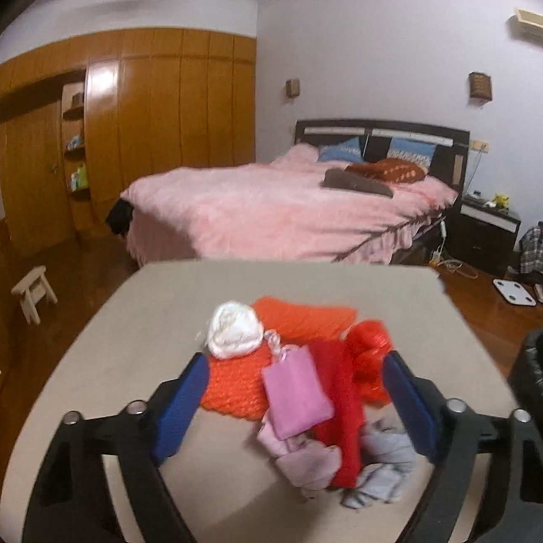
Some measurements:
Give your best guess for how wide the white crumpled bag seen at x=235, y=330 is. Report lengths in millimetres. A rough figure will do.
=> 60
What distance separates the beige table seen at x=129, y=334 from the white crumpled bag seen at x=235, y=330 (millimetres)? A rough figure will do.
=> 176
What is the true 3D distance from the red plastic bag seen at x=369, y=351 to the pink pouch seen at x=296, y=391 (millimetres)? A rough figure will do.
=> 78
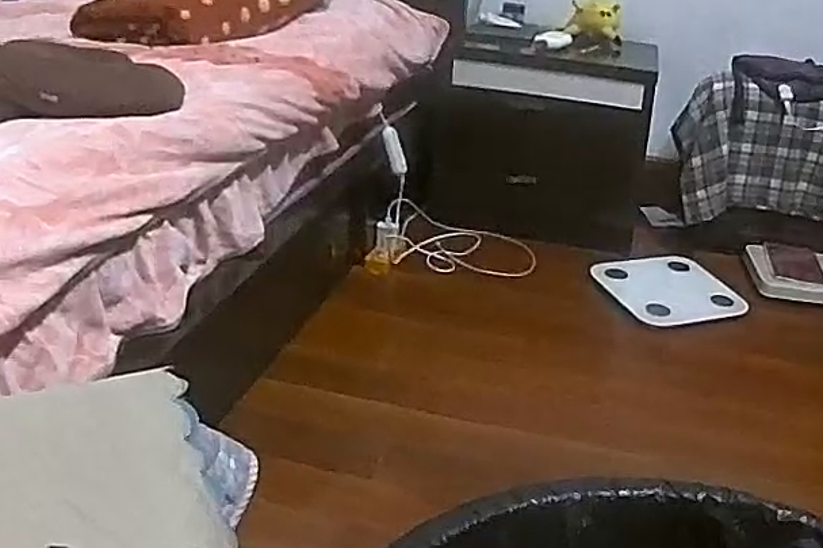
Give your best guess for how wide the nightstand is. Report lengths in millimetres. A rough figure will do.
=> 537
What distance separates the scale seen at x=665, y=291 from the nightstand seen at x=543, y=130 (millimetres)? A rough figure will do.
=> 467
